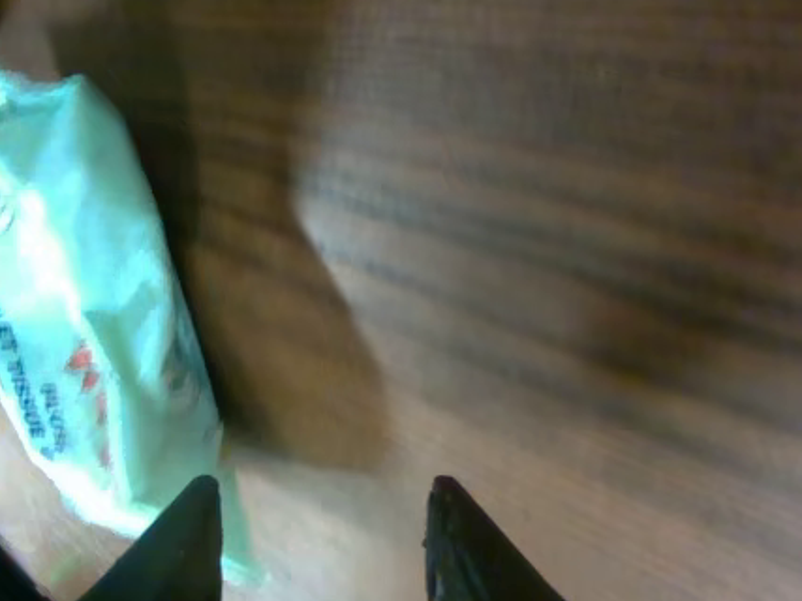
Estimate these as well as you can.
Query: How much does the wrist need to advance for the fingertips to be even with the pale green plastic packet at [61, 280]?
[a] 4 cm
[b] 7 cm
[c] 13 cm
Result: a
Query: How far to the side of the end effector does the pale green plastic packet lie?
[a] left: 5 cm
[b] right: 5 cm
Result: a
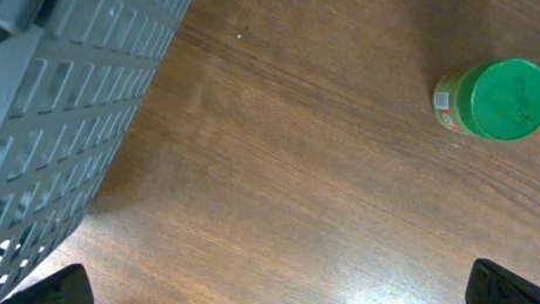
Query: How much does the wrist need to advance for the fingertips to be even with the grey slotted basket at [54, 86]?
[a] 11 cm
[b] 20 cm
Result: a
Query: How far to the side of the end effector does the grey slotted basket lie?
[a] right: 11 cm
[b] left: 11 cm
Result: b
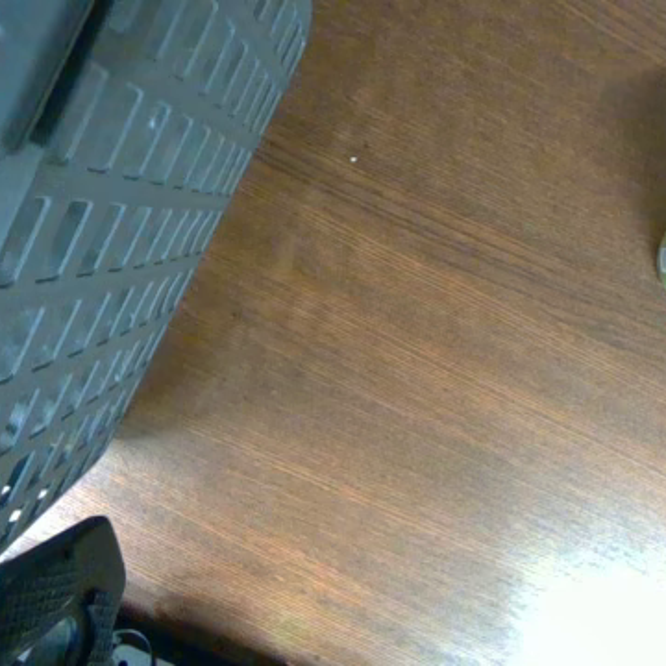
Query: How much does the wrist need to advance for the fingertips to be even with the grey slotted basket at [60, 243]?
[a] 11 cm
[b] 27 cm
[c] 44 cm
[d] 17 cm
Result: a
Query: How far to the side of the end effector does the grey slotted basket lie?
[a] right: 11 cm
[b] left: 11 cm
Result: b
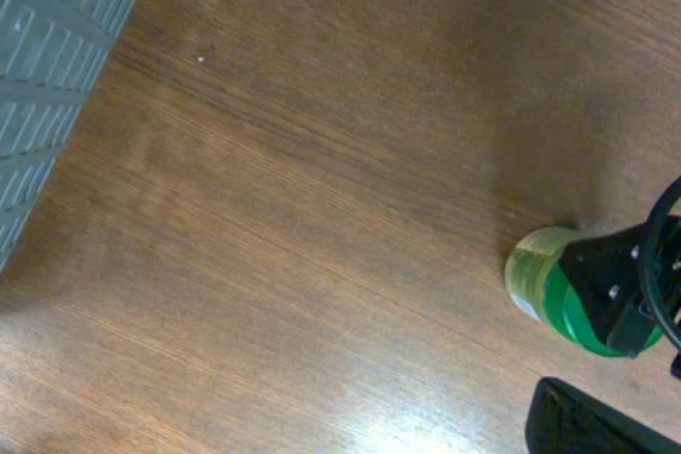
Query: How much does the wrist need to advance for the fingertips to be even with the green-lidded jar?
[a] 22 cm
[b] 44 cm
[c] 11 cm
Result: a
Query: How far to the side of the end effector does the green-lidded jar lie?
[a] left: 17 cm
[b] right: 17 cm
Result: b
